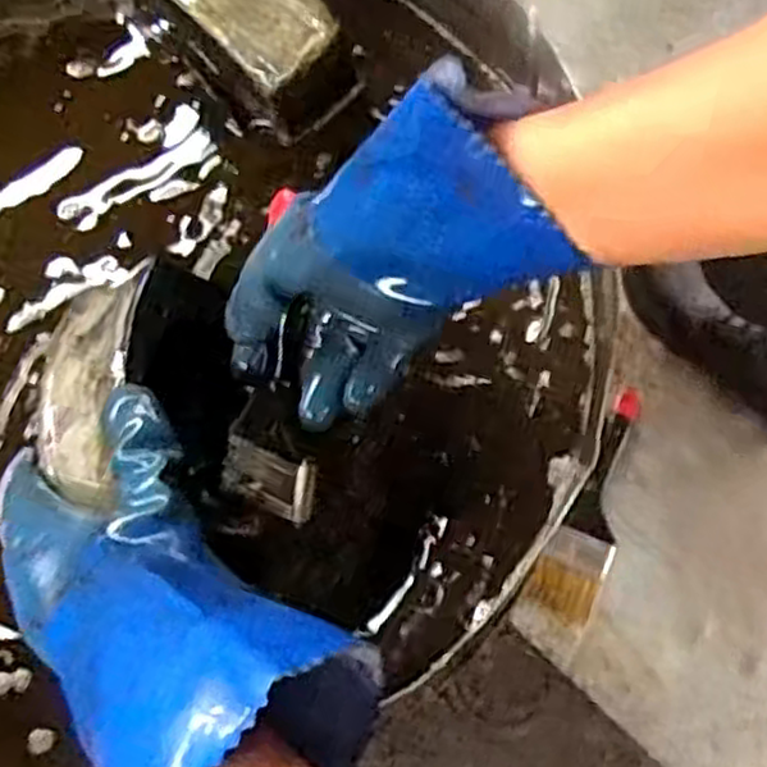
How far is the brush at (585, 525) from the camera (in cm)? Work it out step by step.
Edges: (640, 401), (540, 608)
True size across the line of sight ≈ 19.8 cm
Apparent size = sqrt((640 - 540)^2 + (608 - 401)^2) = 230 px
Focal length ≈ 900 px
Depth = focal length * true size / apparent size = 900 * 19.8 / 230 = 77.5 cm
